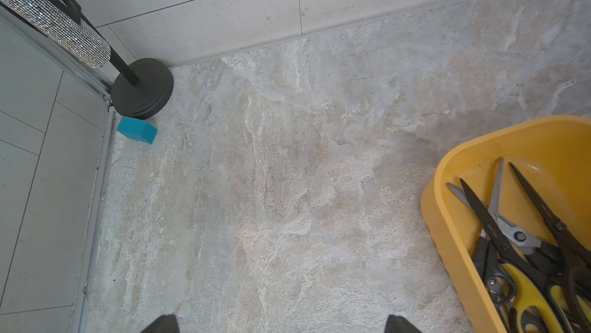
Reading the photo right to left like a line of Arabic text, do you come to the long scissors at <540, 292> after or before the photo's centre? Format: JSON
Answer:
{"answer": "before"}
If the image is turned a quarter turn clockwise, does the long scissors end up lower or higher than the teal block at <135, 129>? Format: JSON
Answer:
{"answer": "lower"}
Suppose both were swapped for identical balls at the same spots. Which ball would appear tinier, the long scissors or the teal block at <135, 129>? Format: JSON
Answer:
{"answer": "the teal block"}
